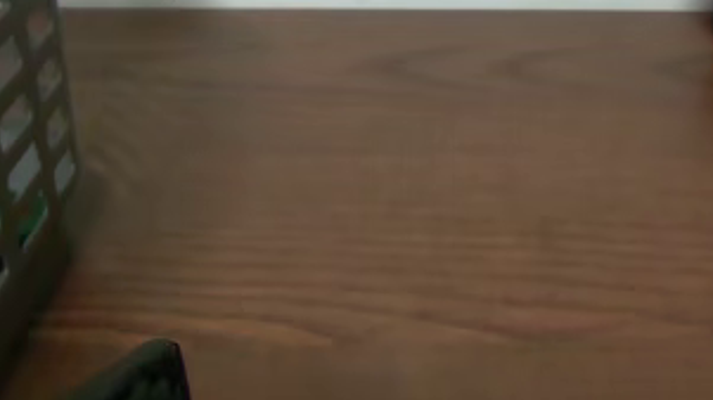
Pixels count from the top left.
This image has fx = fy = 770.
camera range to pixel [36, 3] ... 33.3 cm
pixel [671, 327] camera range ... 32.0 cm
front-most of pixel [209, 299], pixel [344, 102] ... Pixel [209, 299]
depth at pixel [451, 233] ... 38.2 cm
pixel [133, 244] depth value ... 39.4 cm
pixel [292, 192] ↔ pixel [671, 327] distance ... 20.2 cm
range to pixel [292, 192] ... 41.8 cm
